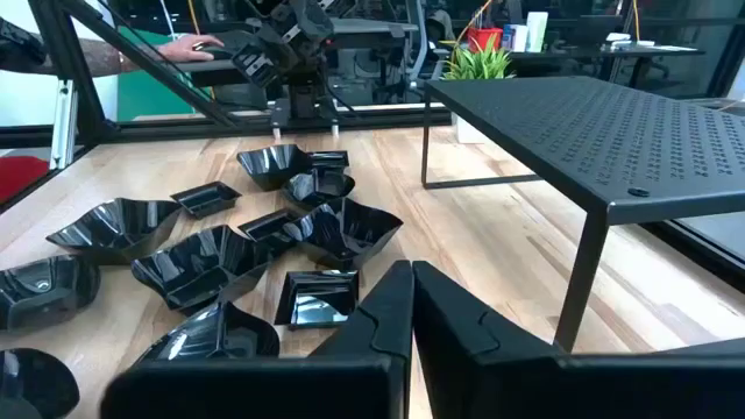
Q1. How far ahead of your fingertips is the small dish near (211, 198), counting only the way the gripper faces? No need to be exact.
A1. about 34 cm

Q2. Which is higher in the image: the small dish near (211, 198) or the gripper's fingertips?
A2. the small dish near (211, 198)

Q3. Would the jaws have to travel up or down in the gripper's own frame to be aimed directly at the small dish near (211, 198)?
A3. down

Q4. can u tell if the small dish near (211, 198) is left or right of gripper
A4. left

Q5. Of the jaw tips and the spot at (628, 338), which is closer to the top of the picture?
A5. the jaw tips

